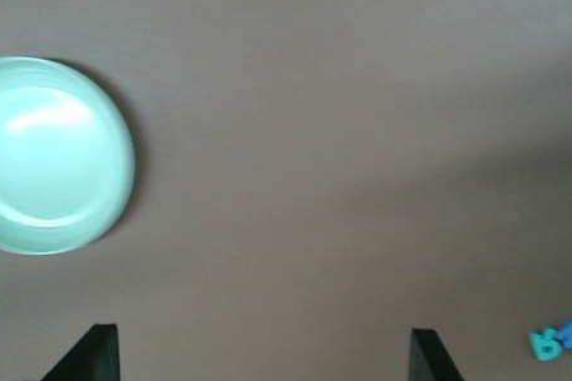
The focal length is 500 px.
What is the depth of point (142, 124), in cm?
50.5
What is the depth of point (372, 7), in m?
0.484
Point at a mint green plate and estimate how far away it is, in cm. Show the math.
Position in the image: (28, 154)
Opposite edges: (28, 57), (28, 254)
Span in the image = 254 − 57 = 197 px
Real span ≈ 20.0 cm
Distance = focal length × real span ÷ span in the image = 500 × 20.0 ÷ 197 = 50.8 cm
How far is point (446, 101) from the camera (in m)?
0.500
